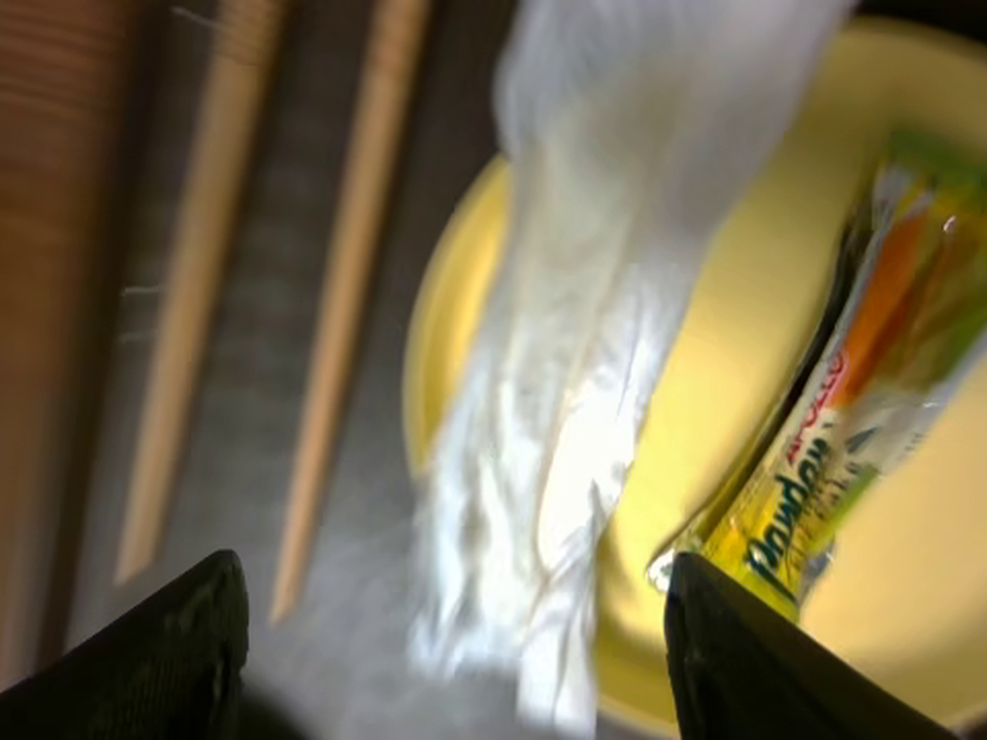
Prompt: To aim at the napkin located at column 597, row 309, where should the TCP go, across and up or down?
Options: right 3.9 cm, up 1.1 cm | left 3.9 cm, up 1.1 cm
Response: right 3.9 cm, up 1.1 cm

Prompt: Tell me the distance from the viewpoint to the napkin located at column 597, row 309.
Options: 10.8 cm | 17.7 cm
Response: 17.7 cm

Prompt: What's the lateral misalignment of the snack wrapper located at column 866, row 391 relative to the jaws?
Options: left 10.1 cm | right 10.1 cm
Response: right 10.1 cm

